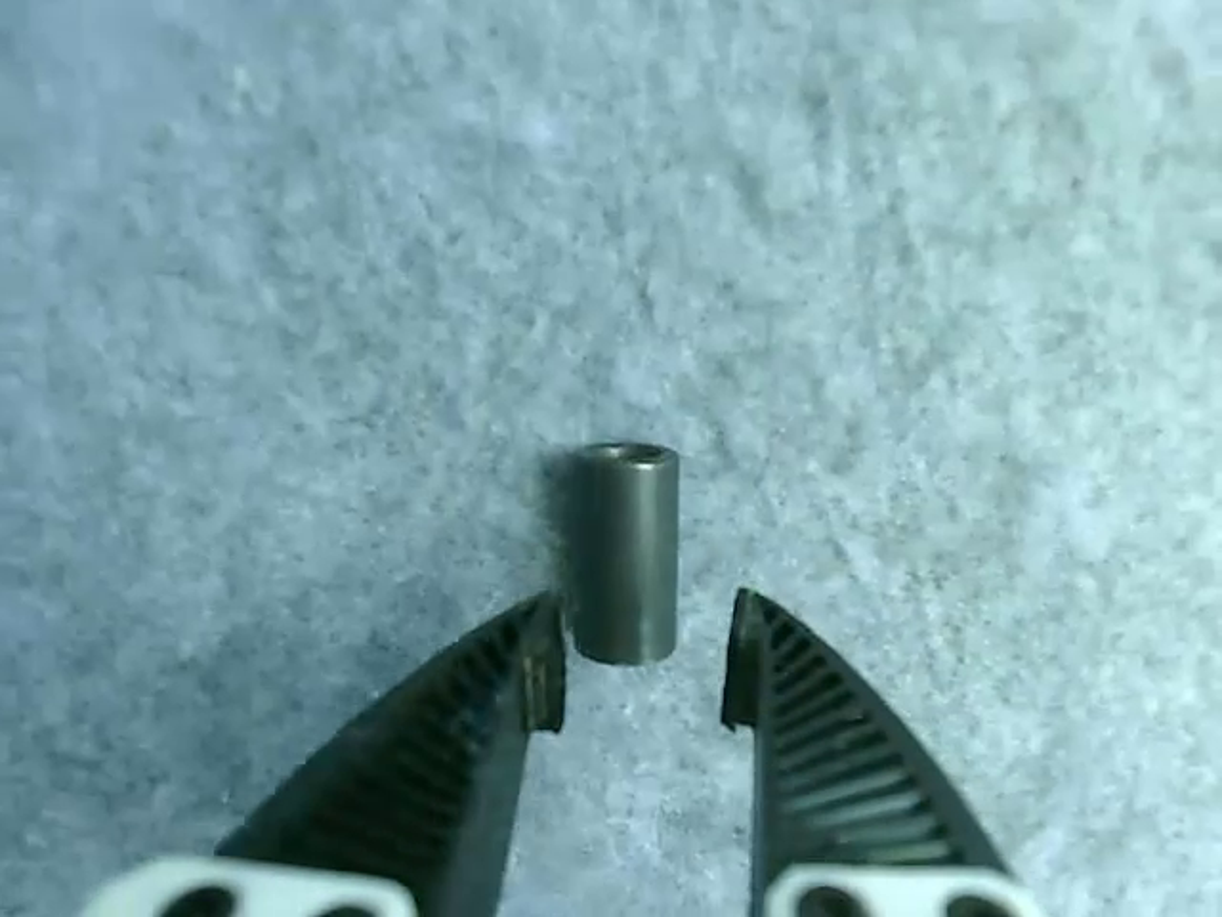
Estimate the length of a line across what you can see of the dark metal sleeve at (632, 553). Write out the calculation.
Real span ≈ 1.8 cm
Edges: (571, 553), (676, 554)
Apparent span = √((676 - 571)² + (554 - 553)²) = 105 px
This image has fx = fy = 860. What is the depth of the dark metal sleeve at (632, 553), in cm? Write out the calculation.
Distance from the camera = focal length · real span / apparent span = 860 · 1.8 / 105 = 14.7 cm
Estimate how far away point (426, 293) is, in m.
0.139
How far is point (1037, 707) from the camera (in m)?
0.165
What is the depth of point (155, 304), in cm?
13.5
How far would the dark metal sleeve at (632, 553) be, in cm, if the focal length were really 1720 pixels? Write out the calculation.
Distance from the camera = focal length · real span / apparent span = 1720 · 1.8 / 105 = 29.5 cm
